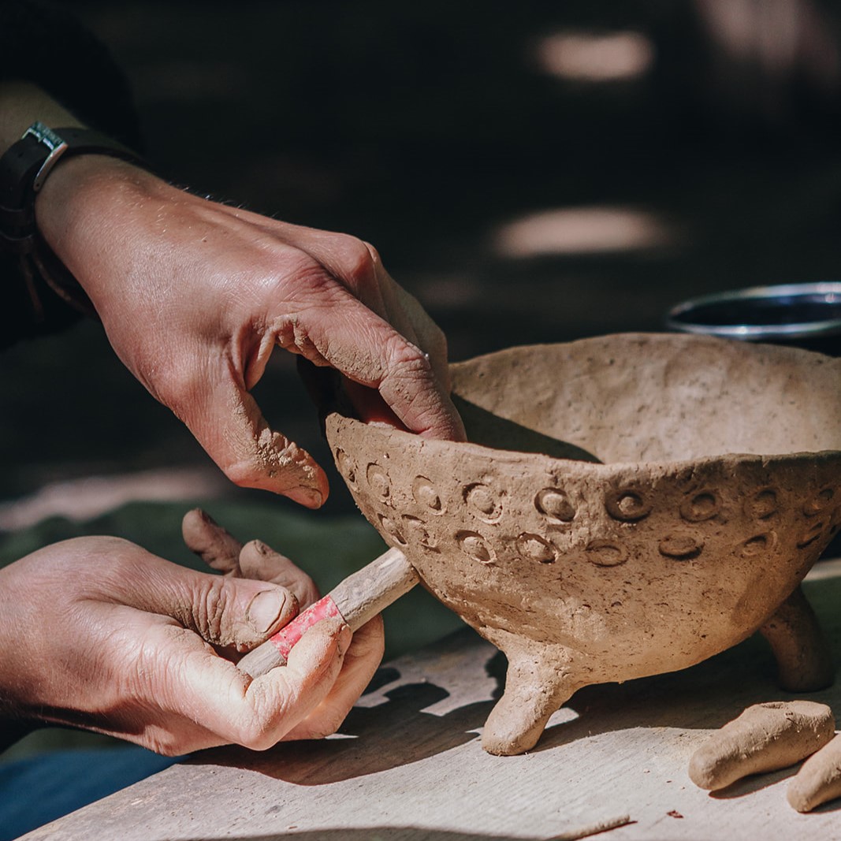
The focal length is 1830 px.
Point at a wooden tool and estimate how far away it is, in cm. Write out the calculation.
Pixel: (340, 606)
Endpoints: (240, 668), (411, 564)
Size in pixels = sqrt((411 - 240)**2 + (668 - 564)**2) = 200 px
Physical size ~ 6.6 cm
Depth = focal length * physical size / size in pixels = 1830 * 6.6 / 200 = 60.4 cm
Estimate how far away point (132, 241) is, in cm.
64.1
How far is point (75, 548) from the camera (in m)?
0.639
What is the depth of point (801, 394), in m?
0.692
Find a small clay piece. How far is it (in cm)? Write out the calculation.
Pixel: (761, 742)
Endpoints: (689, 773), (831, 712)
Size in pixels = sqrt((831 - 689)**2 + (773 - 712)**2) = 155 px
Physical size ~ 4.9 cm
Depth = focal length * physical size / size in pixels = 1830 * 4.9 / 155 = 57.9 cm
